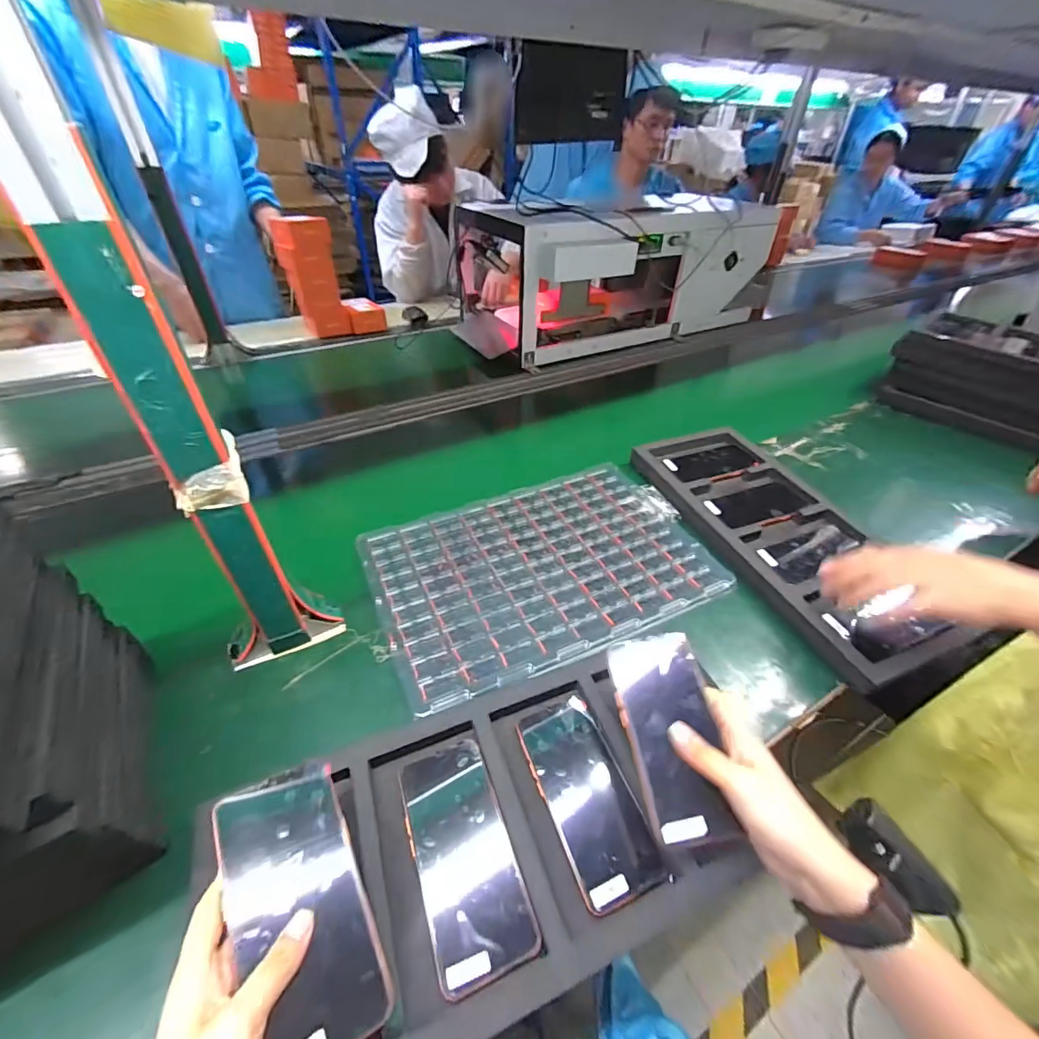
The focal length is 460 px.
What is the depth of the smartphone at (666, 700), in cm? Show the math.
Opposite edges: (647, 638), (705, 846)
Real size across the line of sight ≈ 18.5 cm
Size in the image = √((705 − 647)² + (846 − 638)²) = 216 px
Distance = focal length × real size ÷ size in the image = 460 × 18.5 ÷ 216 = 39.4 cm
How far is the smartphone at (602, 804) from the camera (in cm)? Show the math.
Opposite edges: (542, 706), (633, 900)
Real size across the line of sight ≈ 19.4 cm
Size in the image = √((633 − 542)² + (900 − 706)²) = 214 px
Distance = focal length × real size ÷ size in the image = 460 × 19.4 ÷ 214 = 41.7 cm
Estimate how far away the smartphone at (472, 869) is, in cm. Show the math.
Opposite edges: (424, 755), (496, 978)
Real size across the line of sight ≈ 19.4 cm
Size in the image = √((496 − 424)² + (978 − 755)²) = 234 px
Distance = focal length × real size ÷ size in the image = 460 × 19.4 ÷ 234 = 38.1 cm
